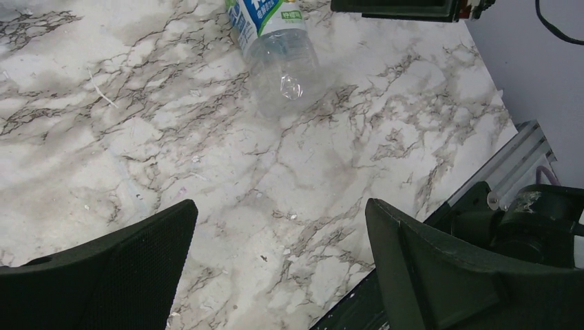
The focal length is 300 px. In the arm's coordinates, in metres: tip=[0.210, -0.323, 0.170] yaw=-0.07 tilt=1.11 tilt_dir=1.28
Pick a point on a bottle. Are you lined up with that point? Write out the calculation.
Bottle: at (266, 20)
Spot straight below the gripper: (220, 215)
Offset right in the picture ≈ 0.024 m
Offset up in the picture ≈ 0.179 m
Picture right, in the arm's axes = (cos(yaw), sin(yaw)) = (cos(-0.07), sin(-0.07)) = (0.998, -0.070)
Picture up, in the arm's axes = (-sin(yaw), cos(yaw)) = (0.070, 0.998)
Move = offset right × picture right + offset up × picture up = 0.024 × (0.998, -0.070) + 0.179 × (0.070, 0.998) = (0.036, 0.177) m
New position = tip + move = (0.210, -0.323) + (0.036, 0.177) = (0.246, -0.146) m
Length of the move = √(0.036² + 0.177²) = 0.181 m
Lined up (within 0.02 m)? 0.181 ≥ 0.02, so no
